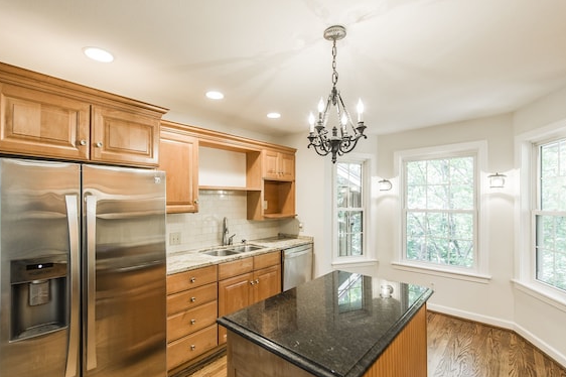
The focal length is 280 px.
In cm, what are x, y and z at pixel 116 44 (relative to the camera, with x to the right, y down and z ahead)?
(-105, -90, 177)

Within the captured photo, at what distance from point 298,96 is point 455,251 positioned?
2.96 m

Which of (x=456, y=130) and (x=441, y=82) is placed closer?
(x=441, y=82)

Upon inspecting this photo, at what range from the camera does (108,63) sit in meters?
1.99

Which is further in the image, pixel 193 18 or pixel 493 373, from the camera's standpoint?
pixel 493 373

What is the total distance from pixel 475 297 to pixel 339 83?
10.4 feet

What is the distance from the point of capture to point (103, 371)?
1.75 meters

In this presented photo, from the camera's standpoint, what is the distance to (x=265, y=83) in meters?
2.39

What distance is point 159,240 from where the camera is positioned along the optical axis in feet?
6.75

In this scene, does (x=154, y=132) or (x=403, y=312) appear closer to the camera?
(x=403, y=312)

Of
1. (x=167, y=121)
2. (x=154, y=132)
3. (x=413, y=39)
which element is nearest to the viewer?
(x=413, y=39)

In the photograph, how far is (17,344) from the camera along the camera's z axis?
1.46m

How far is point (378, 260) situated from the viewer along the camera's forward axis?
4.30 metres

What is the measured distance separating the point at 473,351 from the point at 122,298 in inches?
129

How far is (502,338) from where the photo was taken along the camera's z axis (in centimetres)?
312

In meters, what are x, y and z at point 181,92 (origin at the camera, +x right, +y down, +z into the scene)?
(-0.92, -0.87, 2.55)

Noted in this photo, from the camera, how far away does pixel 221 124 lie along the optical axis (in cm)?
358

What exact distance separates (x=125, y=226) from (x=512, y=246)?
403cm

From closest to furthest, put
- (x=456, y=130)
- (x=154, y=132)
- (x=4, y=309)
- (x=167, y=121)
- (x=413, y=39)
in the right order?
(x=4, y=309) < (x=413, y=39) < (x=154, y=132) < (x=167, y=121) < (x=456, y=130)

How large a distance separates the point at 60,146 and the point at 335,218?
321 centimetres

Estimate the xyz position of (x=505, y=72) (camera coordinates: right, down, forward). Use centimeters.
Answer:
(172, -90, 228)

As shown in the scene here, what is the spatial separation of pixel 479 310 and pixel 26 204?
456 centimetres

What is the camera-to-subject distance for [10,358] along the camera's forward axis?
1.44 meters
